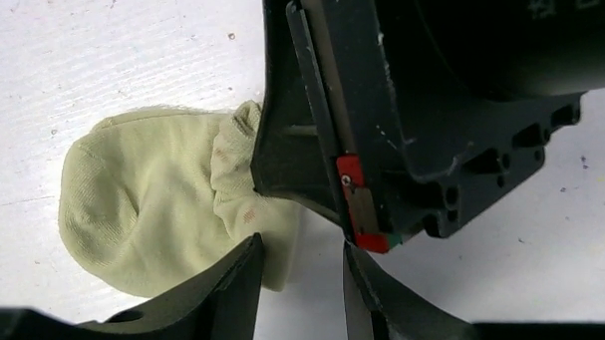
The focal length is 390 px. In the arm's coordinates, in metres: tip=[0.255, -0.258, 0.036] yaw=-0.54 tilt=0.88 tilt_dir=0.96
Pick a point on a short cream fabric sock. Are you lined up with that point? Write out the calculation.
Short cream fabric sock: at (157, 199)
Going straight down, the gripper lands at: (301, 243)
Offset right in the image ≈ -0.058 m
Offset up in the image ≈ 0.018 m
Image right, in the arm's axes = (cos(yaw), sin(yaw)) = (cos(-0.54), sin(-0.54)) = (0.858, -0.514)
Image up, in the arm's axes = (-sin(yaw), cos(yaw)) = (0.514, 0.858)
Move = offset right · image right + offset up · image up = -0.058 · (0.858, -0.514) + 0.018 · (0.514, 0.858) = (-0.041, 0.045) m
New position = tip + move = (0.255, -0.258) + (-0.041, 0.045) = (0.214, -0.213) m
Distance to move = √((-0.041)² + 0.045²) = 0.061 m
Lined up (within 0.02 m)? 0.061 ≥ 0.02, so no
